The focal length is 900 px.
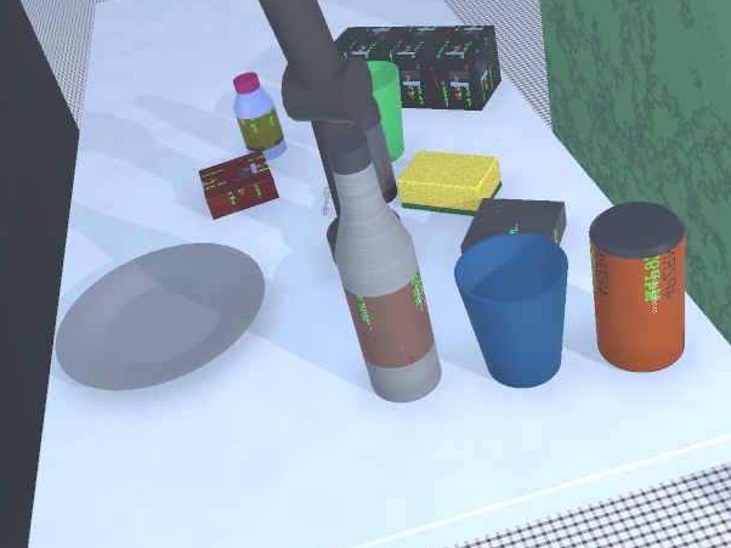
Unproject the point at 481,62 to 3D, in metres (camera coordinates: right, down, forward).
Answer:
(0.137, -0.249, 1.055)

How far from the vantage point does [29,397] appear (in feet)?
3.81

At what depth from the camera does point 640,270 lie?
2.102ft

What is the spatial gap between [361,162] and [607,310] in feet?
0.73

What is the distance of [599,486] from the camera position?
651mm

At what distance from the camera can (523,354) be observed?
2.263 ft

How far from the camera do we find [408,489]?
66.7 centimetres

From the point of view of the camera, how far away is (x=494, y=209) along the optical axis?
86.7cm

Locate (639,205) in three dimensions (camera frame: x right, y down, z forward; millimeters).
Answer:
(203, -51, 673)

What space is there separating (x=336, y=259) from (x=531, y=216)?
254 mm

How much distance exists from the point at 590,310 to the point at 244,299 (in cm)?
32.2

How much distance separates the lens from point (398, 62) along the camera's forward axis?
3.545 feet

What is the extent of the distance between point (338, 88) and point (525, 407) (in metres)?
0.30

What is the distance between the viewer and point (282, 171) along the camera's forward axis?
1063 millimetres

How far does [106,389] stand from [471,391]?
325 mm

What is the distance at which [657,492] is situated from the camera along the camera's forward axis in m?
1.34

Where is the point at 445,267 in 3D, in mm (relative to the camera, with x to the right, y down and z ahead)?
(76, -6, 859)
